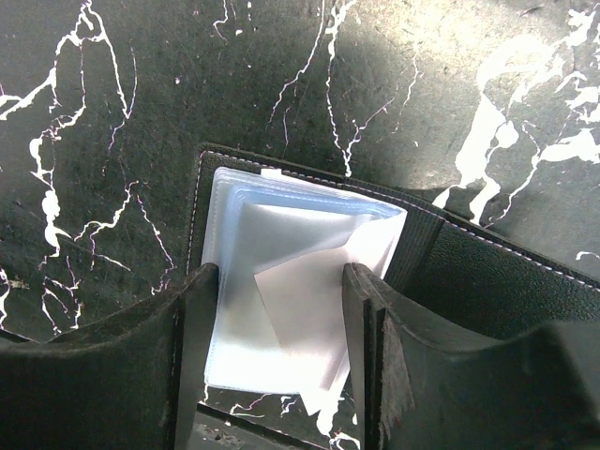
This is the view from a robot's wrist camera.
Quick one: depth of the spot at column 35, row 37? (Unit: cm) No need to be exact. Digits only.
14
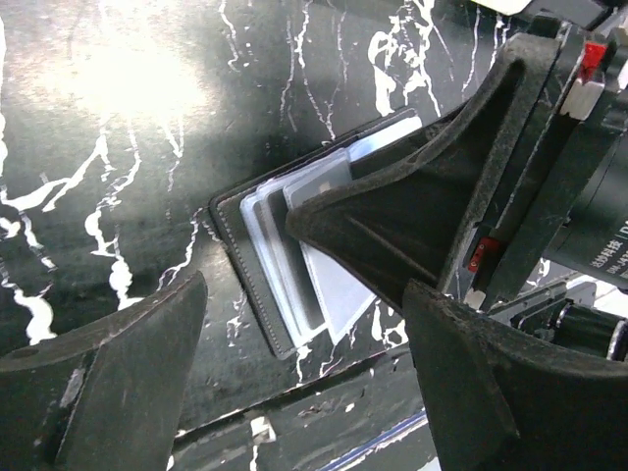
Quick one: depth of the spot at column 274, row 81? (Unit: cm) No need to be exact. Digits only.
20
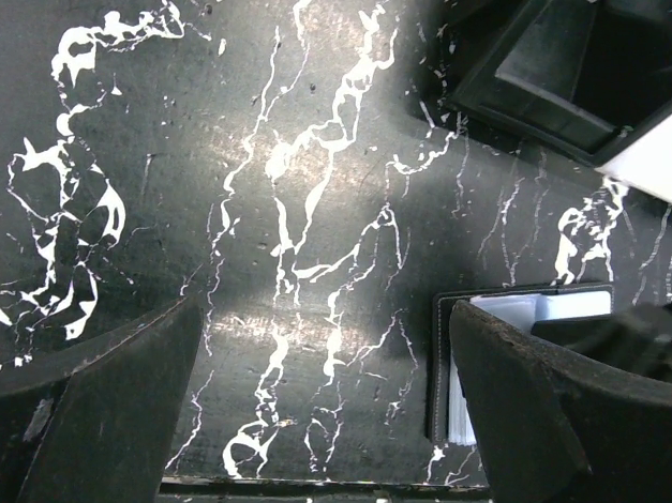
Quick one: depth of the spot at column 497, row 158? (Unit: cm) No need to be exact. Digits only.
28
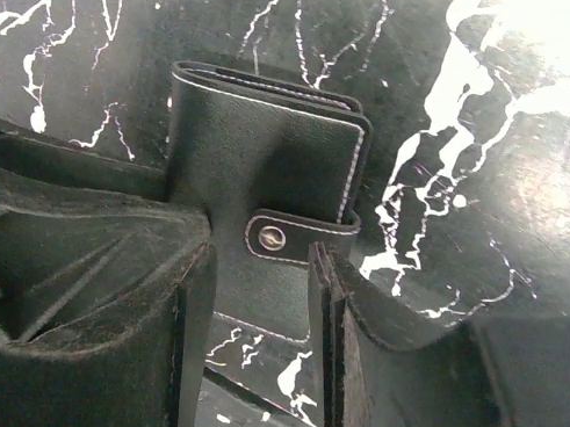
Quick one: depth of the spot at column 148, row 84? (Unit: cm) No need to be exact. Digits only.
19
